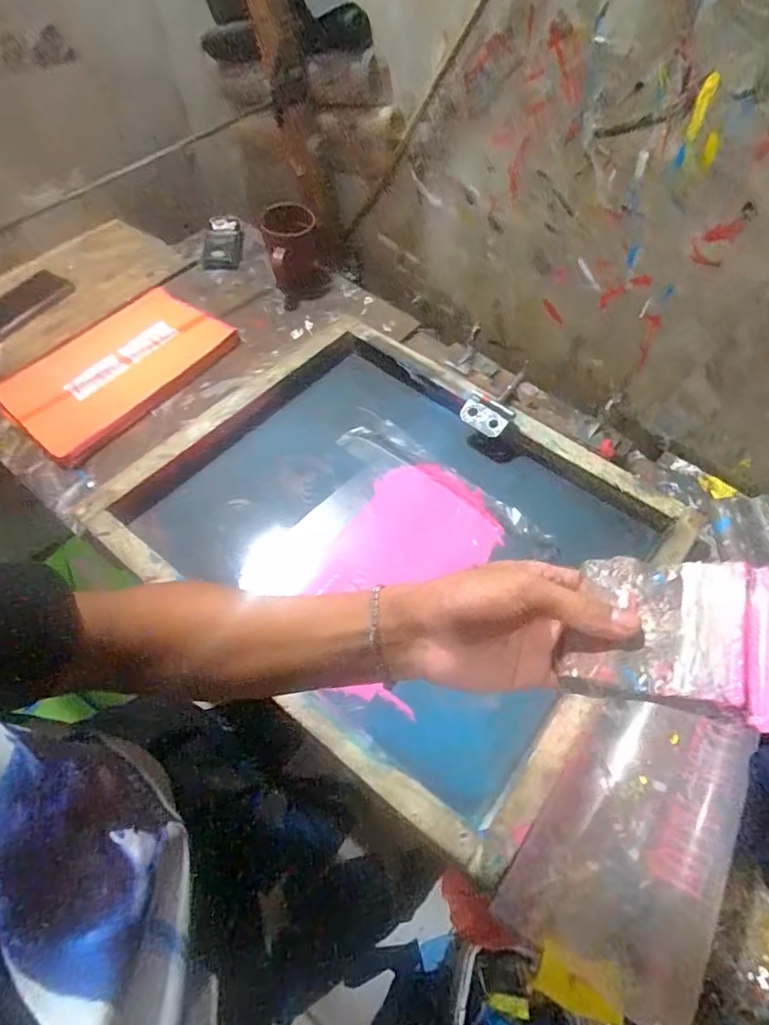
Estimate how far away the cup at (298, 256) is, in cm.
83.3
